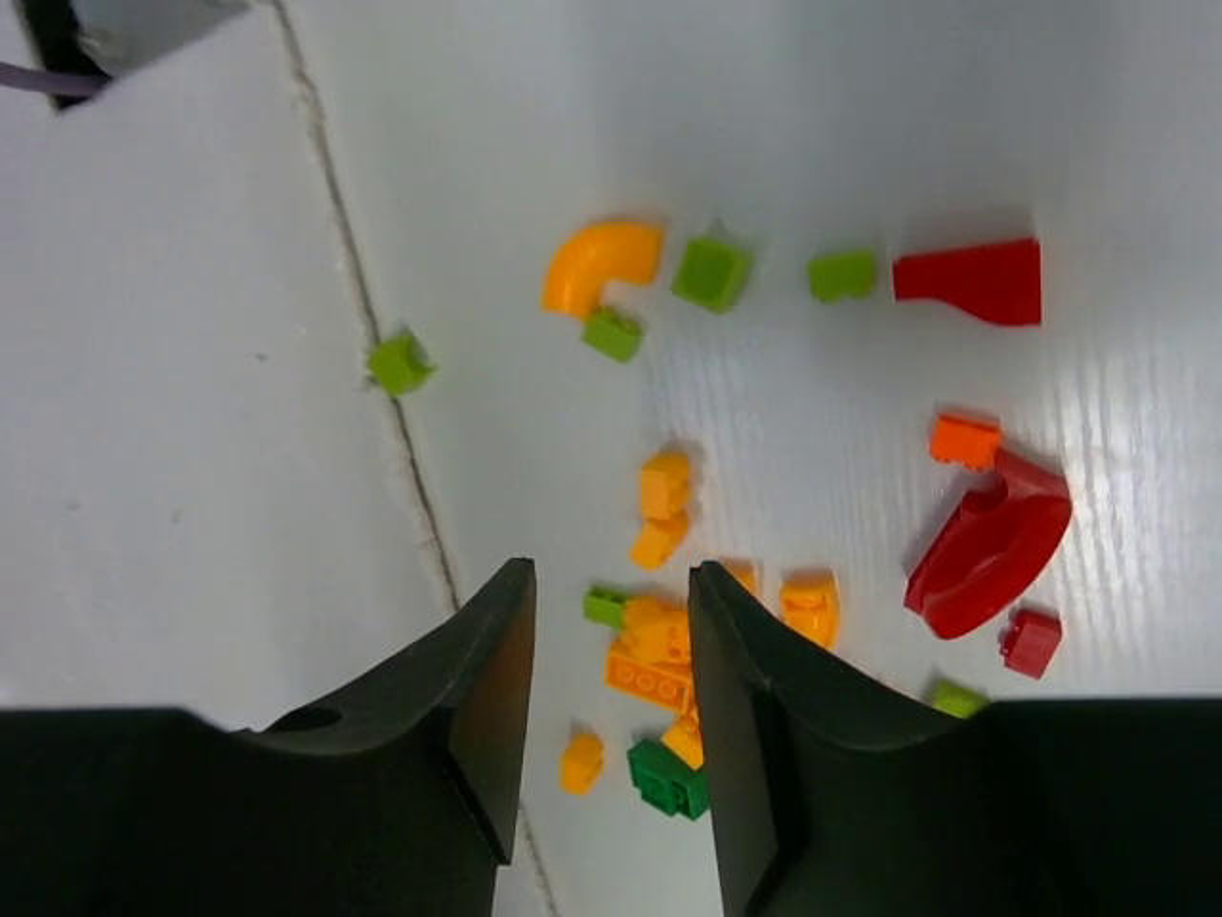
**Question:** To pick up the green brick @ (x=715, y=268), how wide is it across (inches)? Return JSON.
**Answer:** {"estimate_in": 0.7}

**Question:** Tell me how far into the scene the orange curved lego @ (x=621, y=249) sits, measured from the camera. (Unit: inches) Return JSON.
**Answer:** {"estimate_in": 8.5}

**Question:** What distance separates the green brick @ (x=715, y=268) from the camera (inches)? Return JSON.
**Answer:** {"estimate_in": 8.1}

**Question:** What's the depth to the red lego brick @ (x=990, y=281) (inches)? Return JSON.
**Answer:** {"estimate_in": 6.8}

